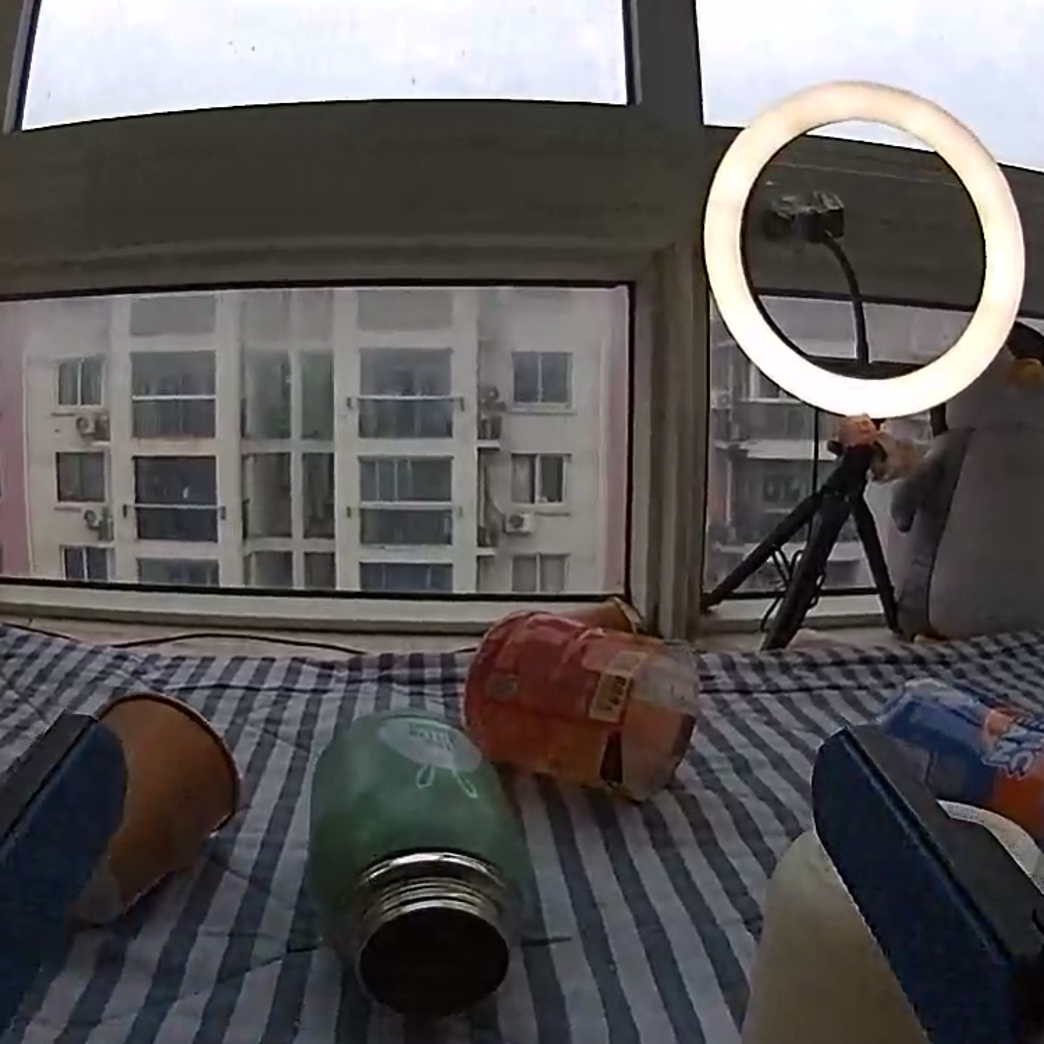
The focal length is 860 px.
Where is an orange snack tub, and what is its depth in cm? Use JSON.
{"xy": [586, 700], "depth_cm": 39.7}
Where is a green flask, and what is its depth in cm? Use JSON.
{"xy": [419, 860], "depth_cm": 24.6}
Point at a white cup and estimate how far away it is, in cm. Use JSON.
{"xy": [844, 1027], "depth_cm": 13.6}
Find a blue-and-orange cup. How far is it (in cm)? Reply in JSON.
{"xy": [1011, 763], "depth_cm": 29.5}
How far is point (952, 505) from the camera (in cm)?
68.6
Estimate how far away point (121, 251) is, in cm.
71.8
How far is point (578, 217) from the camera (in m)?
0.714
